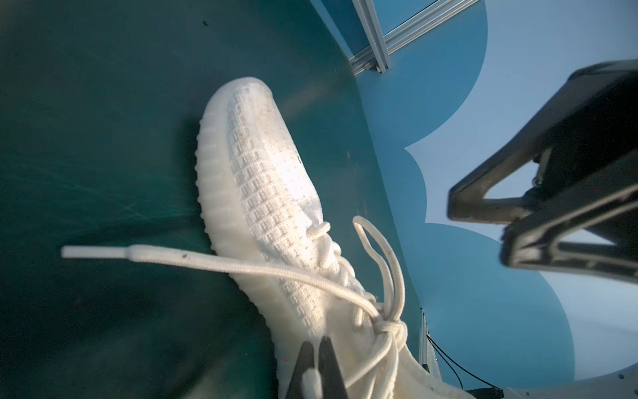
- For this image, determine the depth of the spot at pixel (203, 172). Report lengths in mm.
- About 105 millimetres.
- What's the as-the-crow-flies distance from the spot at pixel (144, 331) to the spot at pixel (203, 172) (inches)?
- About 2.5 inches.
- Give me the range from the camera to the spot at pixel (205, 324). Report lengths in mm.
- About 102 millimetres.
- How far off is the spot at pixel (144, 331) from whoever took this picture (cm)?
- About 8.2 centimetres.
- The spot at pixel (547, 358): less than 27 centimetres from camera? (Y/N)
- N.
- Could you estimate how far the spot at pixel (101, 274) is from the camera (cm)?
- About 7.6 centimetres.
